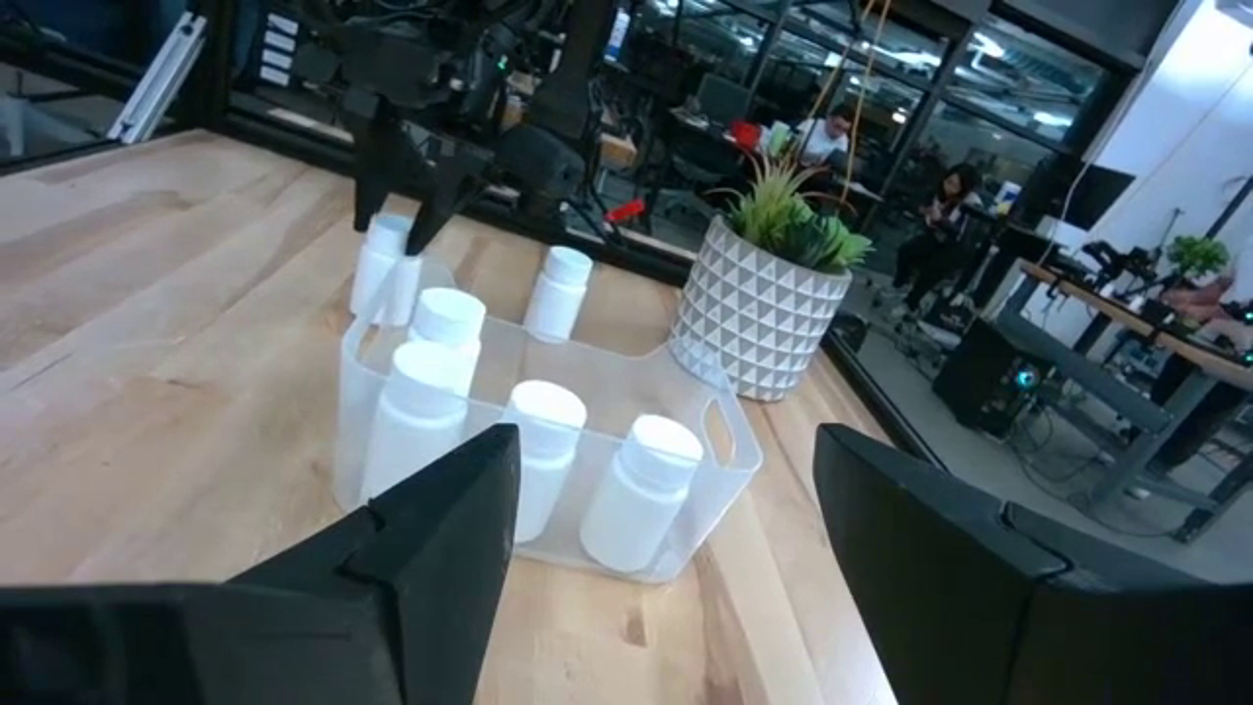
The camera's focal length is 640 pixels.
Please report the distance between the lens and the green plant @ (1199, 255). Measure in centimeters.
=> 265.3 centimeters
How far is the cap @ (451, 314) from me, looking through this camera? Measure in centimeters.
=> 28.8 centimeters
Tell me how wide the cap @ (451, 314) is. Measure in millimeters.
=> 30 millimeters
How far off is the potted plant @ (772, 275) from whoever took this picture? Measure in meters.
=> 0.508 meters
